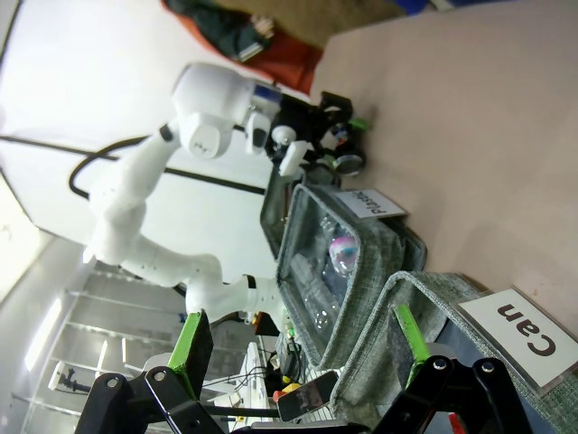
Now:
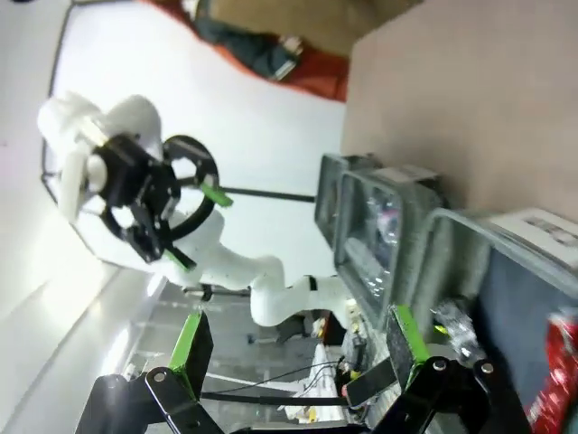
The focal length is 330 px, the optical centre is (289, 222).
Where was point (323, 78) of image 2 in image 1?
[289, 66]
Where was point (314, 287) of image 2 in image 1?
[253, 285]
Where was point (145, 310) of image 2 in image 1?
[80, 279]
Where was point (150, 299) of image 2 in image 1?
[85, 268]
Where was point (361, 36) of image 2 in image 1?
[338, 30]
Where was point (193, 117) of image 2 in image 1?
[147, 89]
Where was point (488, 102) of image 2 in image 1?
[477, 149]
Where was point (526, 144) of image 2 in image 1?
[514, 212]
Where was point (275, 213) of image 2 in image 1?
[220, 199]
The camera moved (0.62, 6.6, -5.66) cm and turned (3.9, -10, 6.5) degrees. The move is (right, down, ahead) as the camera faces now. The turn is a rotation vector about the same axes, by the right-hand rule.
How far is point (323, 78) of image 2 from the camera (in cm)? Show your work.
In image 1: (289, 66)
Lens distortion: too large to triangulate
Depth ≈ 135.1 cm
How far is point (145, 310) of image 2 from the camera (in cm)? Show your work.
In image 1: (80, 279)
Lens distortion: too large to triangulate
Depth ≈ 383.3 cm
